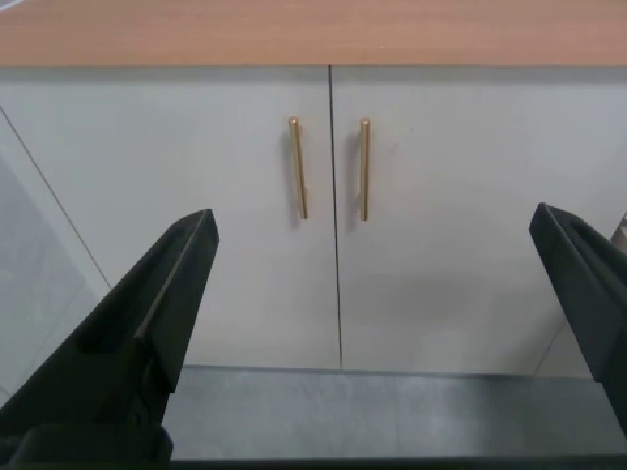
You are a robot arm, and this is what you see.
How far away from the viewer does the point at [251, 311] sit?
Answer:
Roughly 31.5 inches from the viewpoint.
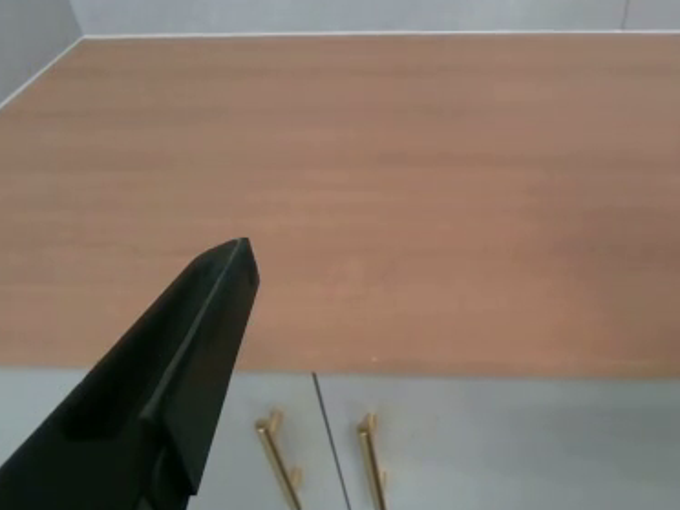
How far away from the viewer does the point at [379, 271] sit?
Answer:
Roughly 19.4 inches from the viewpoint.
